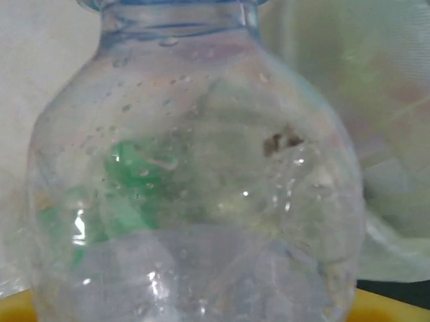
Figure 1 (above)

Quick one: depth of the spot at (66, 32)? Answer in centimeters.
About 43.5 cm from the camera.

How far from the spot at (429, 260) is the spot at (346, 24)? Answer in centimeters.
I get 25.1 cm.

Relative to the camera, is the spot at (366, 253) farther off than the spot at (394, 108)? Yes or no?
No.

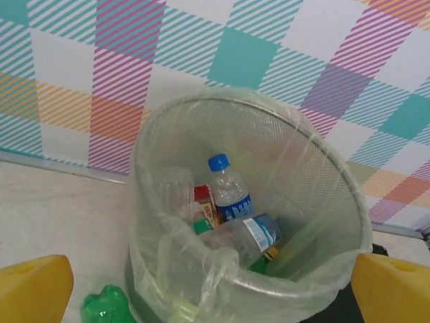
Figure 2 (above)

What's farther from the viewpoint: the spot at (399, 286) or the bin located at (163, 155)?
The bin located at (163, 155), by depth.

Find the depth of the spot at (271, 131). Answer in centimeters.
40.9 cm from the camera.

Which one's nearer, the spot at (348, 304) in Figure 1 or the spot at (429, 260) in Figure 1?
The spot at (348, 304) in Figure 1 is closer.

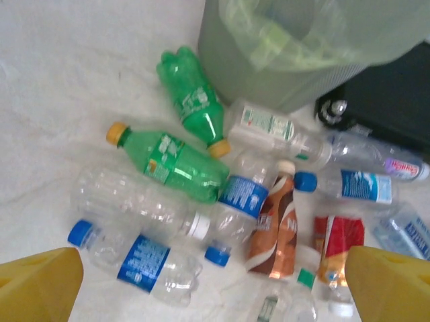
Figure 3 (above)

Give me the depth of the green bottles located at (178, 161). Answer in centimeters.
Approximately 31.7 cm.

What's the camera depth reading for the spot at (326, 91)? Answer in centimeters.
35.1 cm.

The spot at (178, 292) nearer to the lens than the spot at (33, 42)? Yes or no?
Yes.

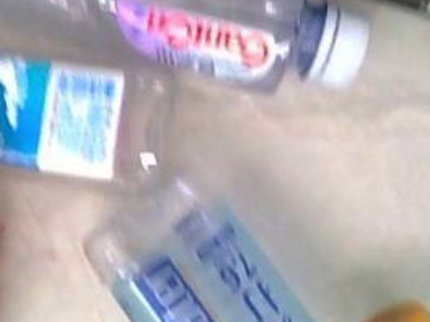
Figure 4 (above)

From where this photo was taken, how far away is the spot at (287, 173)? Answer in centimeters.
Looks like 29.6 cm.

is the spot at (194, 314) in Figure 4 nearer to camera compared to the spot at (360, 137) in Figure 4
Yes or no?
Yes.

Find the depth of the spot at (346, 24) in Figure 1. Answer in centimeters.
It's roughly 36.1 cm from the lens.

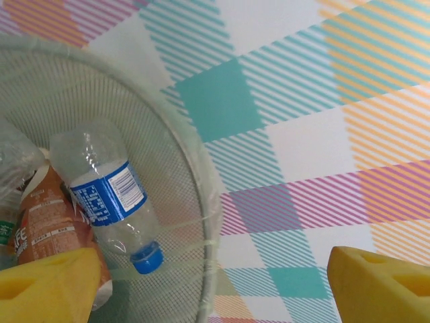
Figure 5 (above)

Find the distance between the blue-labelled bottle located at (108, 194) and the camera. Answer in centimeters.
It's 22.4 cm away.

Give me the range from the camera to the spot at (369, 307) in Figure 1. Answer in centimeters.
It's about 7.2 cm away.

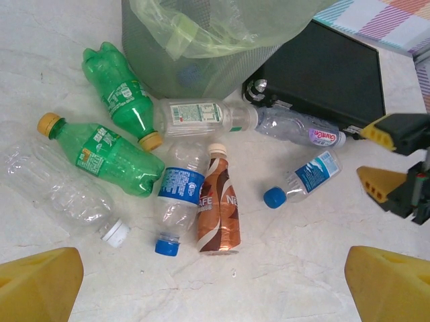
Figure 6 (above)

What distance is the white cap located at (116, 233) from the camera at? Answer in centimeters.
About 31.7 cm from the camera.

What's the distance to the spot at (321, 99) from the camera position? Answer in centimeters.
Estimated at 47.5 cm.

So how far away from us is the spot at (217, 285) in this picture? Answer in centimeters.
Depth: 38.3 cm.

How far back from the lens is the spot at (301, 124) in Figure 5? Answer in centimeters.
It's roughly 30.6 cm from the lens.

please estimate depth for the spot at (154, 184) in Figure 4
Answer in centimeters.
The depth is 24.8 cm.

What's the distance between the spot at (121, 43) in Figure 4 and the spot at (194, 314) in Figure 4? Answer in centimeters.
The distance is about 10.5 cm.

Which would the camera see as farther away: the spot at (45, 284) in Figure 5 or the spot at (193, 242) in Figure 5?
the spot at (193, 242) in Figure 5

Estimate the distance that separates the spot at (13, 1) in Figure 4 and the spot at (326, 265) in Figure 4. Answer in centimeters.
17.7 cm

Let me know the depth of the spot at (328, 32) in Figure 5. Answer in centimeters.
About 24.9 cm.

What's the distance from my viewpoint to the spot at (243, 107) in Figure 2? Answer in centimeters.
Approximately 39.2 cm.

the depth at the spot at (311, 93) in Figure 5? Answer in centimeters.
The camera is 28.4 cm from the spot at (311, 93) in Figure 5.

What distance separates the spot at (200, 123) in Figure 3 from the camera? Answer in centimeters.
The camera is 34.6 cm from the spot at (200, 123) in Figure 3.

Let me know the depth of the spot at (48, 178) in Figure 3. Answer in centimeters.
Somewhere near 33.5 cm.

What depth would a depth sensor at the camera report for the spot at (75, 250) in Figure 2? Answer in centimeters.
Looks like 44.9 cm.

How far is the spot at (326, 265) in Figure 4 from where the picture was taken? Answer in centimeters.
29.9 cm, roughly.

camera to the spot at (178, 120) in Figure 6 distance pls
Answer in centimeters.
36.7 cm, roughly.

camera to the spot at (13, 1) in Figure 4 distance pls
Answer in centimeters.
Roughly 24.5 cm.

